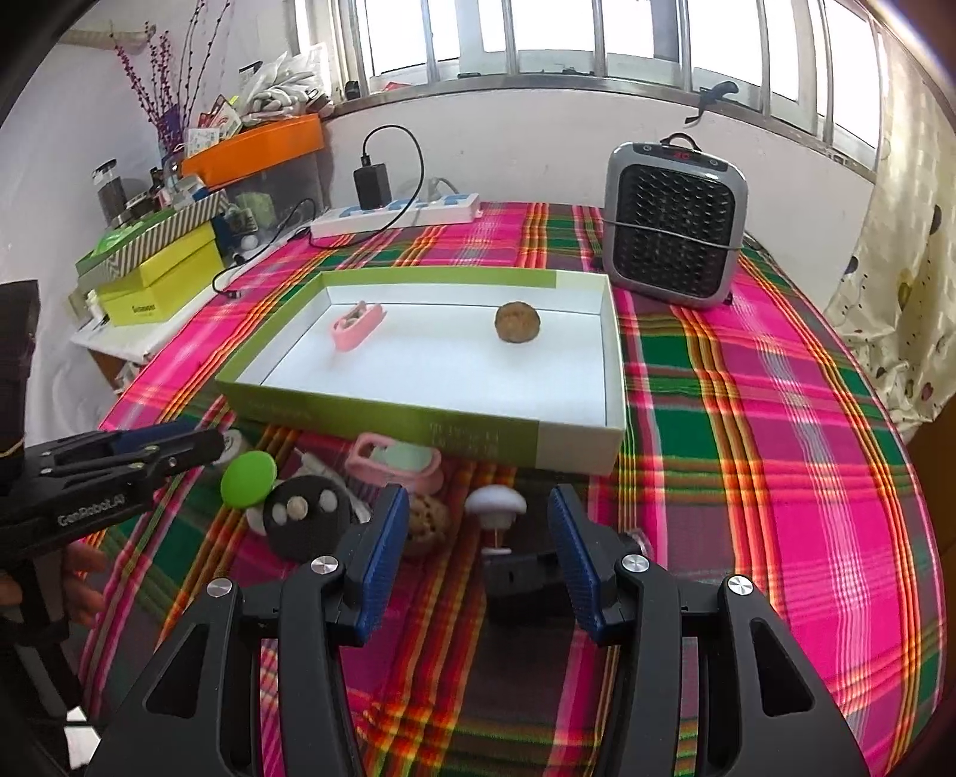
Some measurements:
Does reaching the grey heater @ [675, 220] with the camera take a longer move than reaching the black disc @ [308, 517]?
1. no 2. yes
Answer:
2
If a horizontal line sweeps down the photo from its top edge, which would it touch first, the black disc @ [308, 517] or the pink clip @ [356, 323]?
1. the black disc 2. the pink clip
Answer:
2
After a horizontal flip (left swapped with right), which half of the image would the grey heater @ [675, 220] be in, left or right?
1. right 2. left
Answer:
2
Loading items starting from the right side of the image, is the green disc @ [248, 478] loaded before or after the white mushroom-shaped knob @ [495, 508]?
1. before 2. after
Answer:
2
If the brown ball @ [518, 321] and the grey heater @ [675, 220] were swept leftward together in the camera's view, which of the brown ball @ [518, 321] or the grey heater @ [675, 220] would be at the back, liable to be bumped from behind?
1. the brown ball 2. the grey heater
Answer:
2
